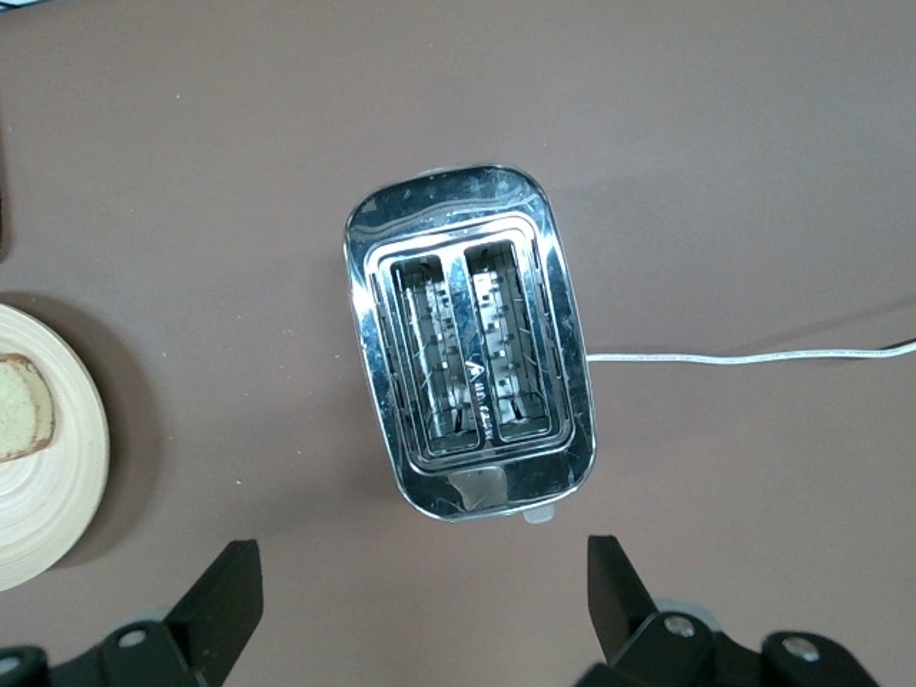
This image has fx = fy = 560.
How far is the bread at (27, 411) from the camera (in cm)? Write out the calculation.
True size ~ 10.0 cm
Opposite edges: (27, 358), (27, 454)
Apparent size = 454 - 358 = 96 px
Depth = focal length * true size / apparent size = 560 * 10.0 / 96 = 58.3 cm
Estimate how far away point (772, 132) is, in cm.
54.6
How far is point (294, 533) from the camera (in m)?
0.590
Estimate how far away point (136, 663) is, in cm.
9.7
